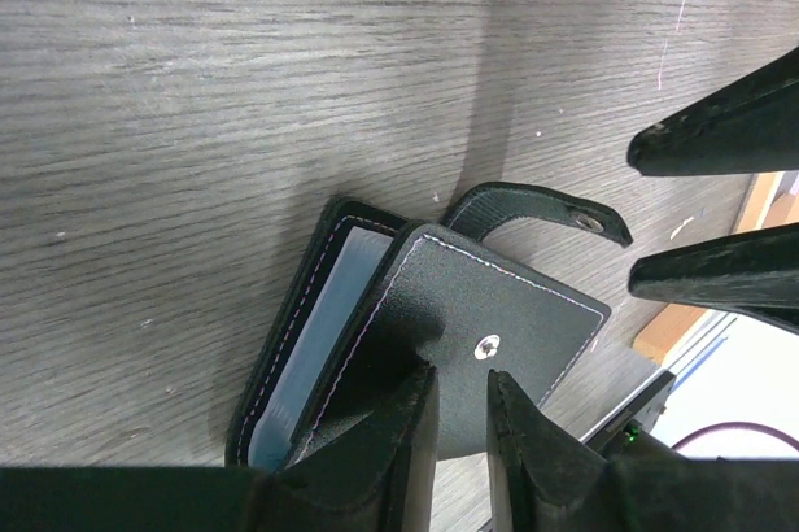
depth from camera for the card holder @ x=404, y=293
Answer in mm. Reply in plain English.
About 121 mm from the camera.
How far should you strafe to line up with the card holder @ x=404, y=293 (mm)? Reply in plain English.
Around 11 mm left.
